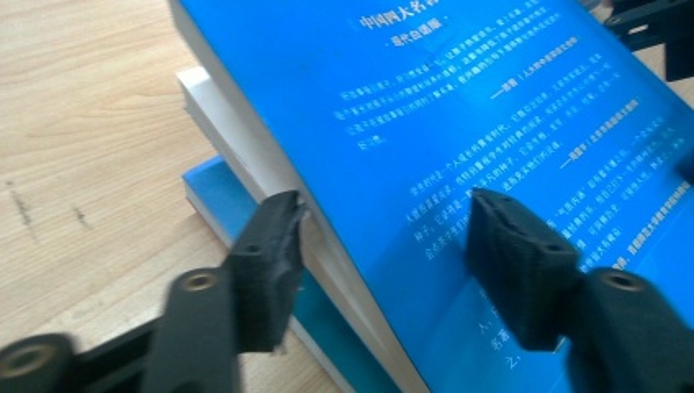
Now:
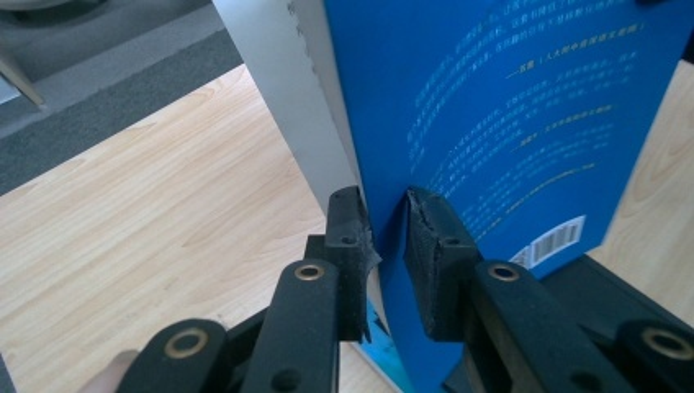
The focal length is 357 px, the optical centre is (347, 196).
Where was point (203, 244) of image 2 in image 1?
[12, 82]
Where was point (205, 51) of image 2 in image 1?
out of view
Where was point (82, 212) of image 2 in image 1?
out of view
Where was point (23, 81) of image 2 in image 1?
out of view
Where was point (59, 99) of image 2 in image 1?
out of view
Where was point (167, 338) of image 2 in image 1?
on the gripper
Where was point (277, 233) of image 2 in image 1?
[143, 88]
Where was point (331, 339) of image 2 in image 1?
on the gripper
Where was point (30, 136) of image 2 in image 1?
out of view
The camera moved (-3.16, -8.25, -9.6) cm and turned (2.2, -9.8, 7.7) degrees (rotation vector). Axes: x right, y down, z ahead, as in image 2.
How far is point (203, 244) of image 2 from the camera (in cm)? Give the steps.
Match in image 1: (12, 82)
Lens distortion: small
Corrected for the turn = (12, 82) rotated by (-2.2, 9.8, -7.7) degrees = (105, 146)
Shift in x = 105 - 203 = -98 px
Pixels from centre = 105 - 347 = -242 px
Depth = (focal length * move right - pixels from centre * move ahead) / shift = (357 * (-3.16) - (-242) * (-9.6)) / (-98) = (-1128.12 - 2323.2) / (-98) = -3451.32 / (-98) = 35.2 cm
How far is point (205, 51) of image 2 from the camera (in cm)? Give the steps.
Match in image 1: out of view, so can't triangulate
Depth by eye: about 139.3 cm
